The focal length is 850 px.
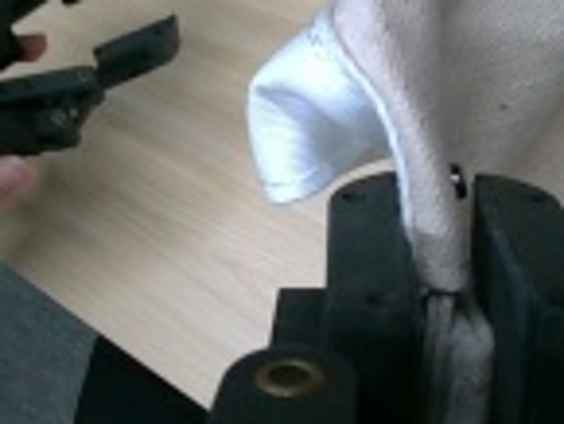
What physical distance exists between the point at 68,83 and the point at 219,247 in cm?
11.0

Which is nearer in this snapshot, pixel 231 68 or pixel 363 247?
pixel 363 247

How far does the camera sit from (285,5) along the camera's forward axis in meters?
0.409

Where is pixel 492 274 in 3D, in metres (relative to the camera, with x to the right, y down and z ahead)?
(0.023, 0.007, 0.091)

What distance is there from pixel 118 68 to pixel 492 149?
251 mm

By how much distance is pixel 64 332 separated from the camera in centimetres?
129.3

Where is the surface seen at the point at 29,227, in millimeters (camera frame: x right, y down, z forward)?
(-140, 8, 486)

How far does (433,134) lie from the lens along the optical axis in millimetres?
104

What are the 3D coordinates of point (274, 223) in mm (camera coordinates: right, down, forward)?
(-3, 5, 402)

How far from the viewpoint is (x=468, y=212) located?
10.9 centimetres

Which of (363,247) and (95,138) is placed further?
(95,138)

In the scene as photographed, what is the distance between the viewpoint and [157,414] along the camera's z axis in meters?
0.523

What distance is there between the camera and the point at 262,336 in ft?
1.314

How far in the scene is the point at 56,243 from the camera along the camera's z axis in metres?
0.474

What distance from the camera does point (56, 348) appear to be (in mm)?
1297

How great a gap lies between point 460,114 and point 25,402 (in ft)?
4.243

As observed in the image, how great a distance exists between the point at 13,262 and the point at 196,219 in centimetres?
12.8

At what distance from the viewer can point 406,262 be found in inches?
3.57

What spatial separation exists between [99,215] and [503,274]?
1.285 ft

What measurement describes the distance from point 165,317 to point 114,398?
0.445 feet
